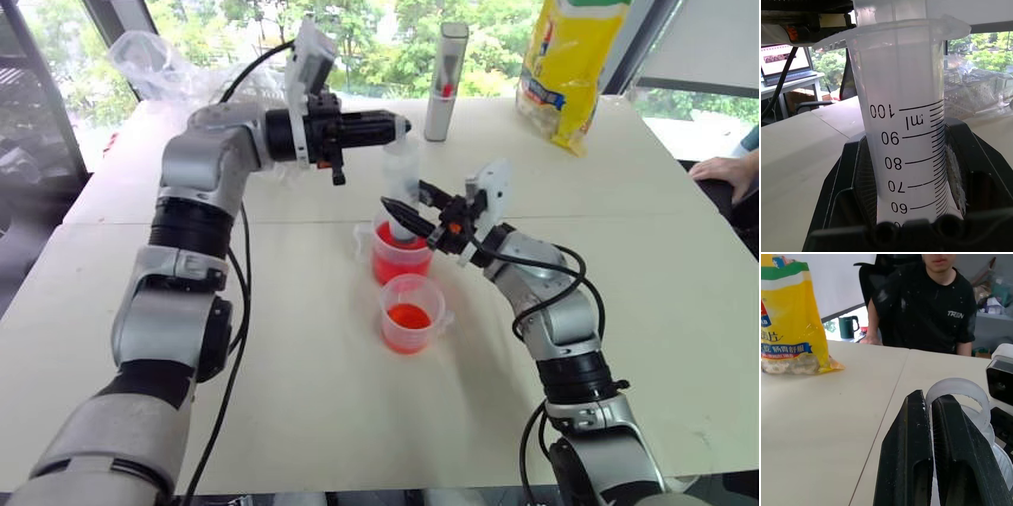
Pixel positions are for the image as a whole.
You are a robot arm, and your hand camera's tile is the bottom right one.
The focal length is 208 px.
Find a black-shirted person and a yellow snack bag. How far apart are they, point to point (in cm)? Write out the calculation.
Black-shirted person: pixel (921, 303), depth ≈ 92.6 cm
Yellow snack bag: pixel (778, 317), depth ≈ 41.8 cm
Difference across the image ≈ 39.8 cm
Depth difference = 92.6 − 41.8 = 50.8 cm
Distance = √(difference across the image² + depth difference²) = √(39.8² + 50.8²) = 64.5 cm
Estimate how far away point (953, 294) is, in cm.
91.9
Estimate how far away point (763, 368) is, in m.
0.490
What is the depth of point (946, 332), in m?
0.999
